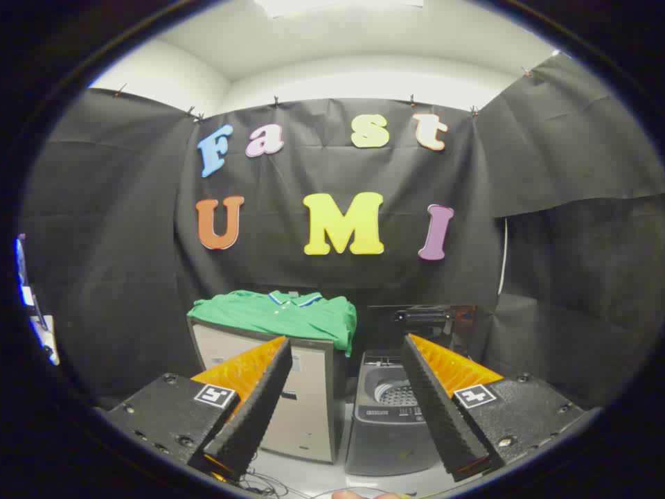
For this image, is the camera closer to point <395, 274> or not, when compared with the beige cabinet @ <307, 409>?
Answer: no
At what distance from the camera does point <510, 134> appear? Report lengths in cm. Reply in plain English.
Answer: Looking through the camera, point <510, 134> is about 60.6 centimetres away.
Compared with point <265, 206>, is point <527, 208> farther from the camera?
Answer: no
Which sits in front relative to the camera, point <249, 382> or point <237, 217>? Reply in plain English.
Answer: Looking at point <249, 382> and point <237, 217>, the camera sits closer to point <249, 382>.
Along the viewing direction, how far away is point <190, 179>? Report lengths in cm. Reply in plain English.
Answer: By my estimate, point <190, 179> is 107.7 centimetres from the camera.
What distance separates point <249, 382> from the beige cabinet @ <307, 409>? Report lengths in cm. Reply in plain English.
Answer: The direct distance between point <249, 382> and the beige cabinet @ <307, 409> works out to 55.7 centimetres.
Measure the straight-line distance from point <237, 217> to point <527, 208>. Report lengths in cm. Reply in plain English.
Answer: The distance of point <237, 217> from point <527, 208> is about 133.9 centimetres.
how far is point <190, 179> from point <510, 134> in real life
Report lengths in cm. Reply in plain English.
Answer: A string stretched from point <510, 134> to point <190, 179> would measure 170.0 centimetres.
